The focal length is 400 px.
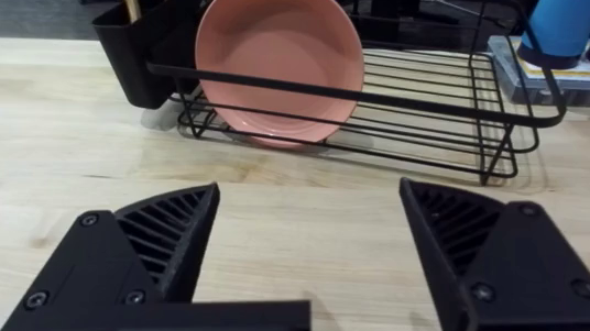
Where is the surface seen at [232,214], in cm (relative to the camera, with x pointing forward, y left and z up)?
(37.8, 5.8, -4.6)

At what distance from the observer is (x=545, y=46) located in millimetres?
488

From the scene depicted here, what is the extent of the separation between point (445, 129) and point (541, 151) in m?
0.10

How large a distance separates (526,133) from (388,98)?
8.61 inches

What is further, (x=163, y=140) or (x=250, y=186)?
(x=163, y=140)

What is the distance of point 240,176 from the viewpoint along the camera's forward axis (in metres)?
0.42

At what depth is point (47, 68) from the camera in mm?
596

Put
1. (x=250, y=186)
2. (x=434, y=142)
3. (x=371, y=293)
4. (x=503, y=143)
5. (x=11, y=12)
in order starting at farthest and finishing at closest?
1. (x=11, y=12)
2. (x=434, y=142)
3. (x=250, y=186)
4. (x=503, y=143)
5. (x=371, y=293)

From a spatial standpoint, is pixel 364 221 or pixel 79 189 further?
pixel 79 189

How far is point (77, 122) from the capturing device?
0.49 metres

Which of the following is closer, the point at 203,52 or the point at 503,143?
the point at 503,143

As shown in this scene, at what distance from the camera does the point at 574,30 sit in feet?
1.53

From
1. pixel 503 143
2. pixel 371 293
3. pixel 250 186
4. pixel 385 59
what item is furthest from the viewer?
pixel 385 59

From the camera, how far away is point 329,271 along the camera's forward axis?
331mm

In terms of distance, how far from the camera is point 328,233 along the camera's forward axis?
0.36 meters

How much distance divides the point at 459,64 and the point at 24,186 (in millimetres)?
576

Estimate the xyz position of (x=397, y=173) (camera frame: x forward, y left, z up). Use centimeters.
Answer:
(41.6, -10.7, -0.8)

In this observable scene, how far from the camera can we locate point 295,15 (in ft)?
1.26

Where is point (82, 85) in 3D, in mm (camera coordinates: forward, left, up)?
(559, 295, 112)

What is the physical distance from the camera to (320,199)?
0.39 m

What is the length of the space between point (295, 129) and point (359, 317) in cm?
20.7

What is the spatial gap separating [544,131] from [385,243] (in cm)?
26.4

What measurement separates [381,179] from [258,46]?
18.6cm
